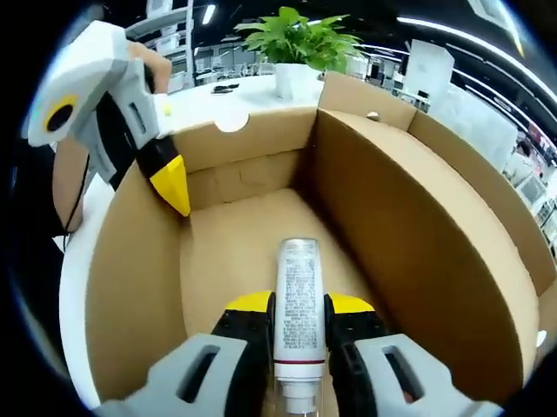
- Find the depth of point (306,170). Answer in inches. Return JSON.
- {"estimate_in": 7.9}
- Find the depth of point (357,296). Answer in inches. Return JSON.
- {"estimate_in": 5.0}
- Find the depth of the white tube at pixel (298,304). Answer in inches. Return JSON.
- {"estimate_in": 3.7}
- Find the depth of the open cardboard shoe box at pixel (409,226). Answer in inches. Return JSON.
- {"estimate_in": 3.8}
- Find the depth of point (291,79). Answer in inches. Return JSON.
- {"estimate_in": 18.1}
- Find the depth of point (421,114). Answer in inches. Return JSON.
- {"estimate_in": 6.9}
